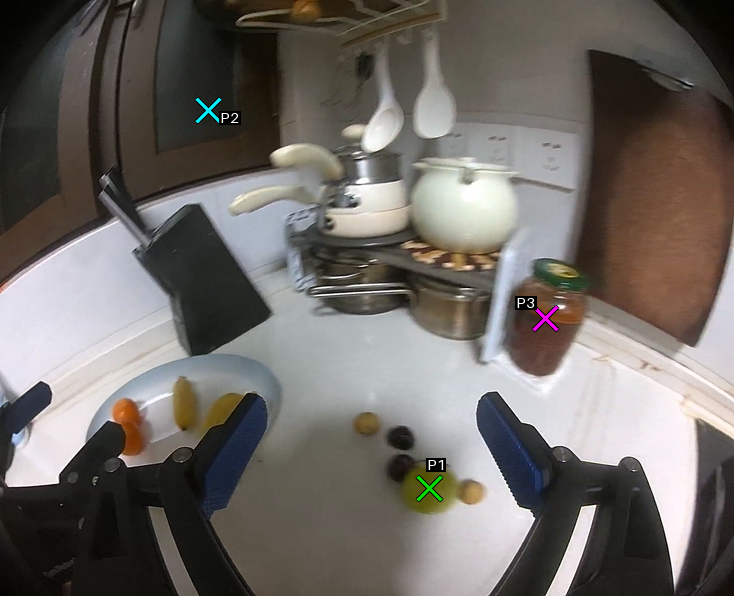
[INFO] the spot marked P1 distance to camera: 193 mm
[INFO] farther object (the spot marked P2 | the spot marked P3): The spot marked P2
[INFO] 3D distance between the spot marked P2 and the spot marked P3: 678 mm
